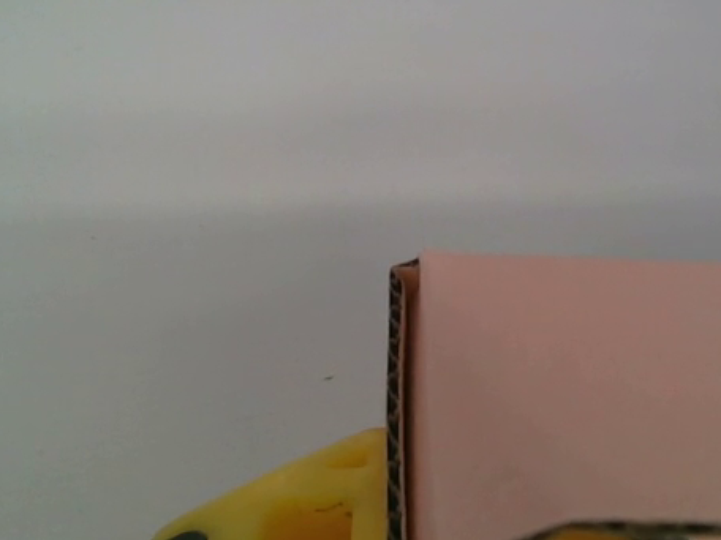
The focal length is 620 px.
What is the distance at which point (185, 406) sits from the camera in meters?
0.240

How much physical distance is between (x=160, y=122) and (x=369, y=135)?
108mm

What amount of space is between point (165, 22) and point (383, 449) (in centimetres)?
33.5

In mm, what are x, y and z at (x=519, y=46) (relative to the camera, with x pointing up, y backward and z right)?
(156, -419, 111)

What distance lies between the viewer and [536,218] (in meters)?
0.334

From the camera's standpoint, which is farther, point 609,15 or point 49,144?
point 609,15

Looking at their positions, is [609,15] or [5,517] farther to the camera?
[609,15]

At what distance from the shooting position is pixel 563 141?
374 millimetres

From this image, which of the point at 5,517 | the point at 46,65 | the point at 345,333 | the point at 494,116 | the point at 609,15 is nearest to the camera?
the point at 5,517

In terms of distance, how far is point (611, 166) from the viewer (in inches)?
14.61

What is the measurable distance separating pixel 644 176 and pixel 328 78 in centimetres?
20.4

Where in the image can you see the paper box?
(639, 393)

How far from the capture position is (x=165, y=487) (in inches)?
8.80

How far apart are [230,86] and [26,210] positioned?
12.3 cm

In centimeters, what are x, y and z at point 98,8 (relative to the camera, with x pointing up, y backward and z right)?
(14.7, -34.6, -14.7)

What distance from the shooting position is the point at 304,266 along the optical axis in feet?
0.934

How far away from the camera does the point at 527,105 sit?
1.263 ft

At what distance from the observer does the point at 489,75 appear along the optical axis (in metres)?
0.394
